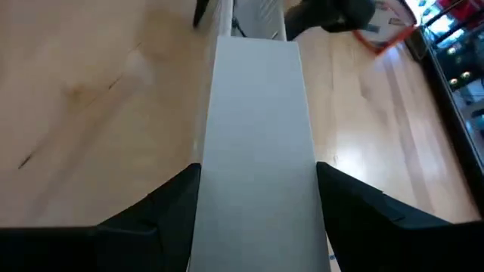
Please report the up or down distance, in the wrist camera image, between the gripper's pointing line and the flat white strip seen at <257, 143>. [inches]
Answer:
up by 0.7 inches
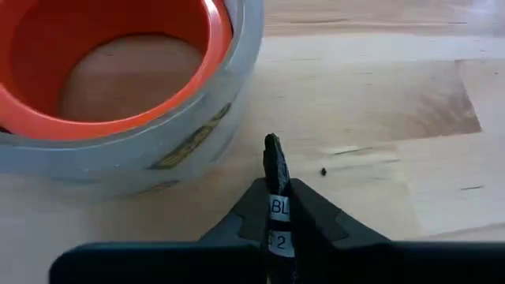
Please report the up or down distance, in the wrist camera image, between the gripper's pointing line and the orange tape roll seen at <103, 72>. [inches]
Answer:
up by 1.9 inches
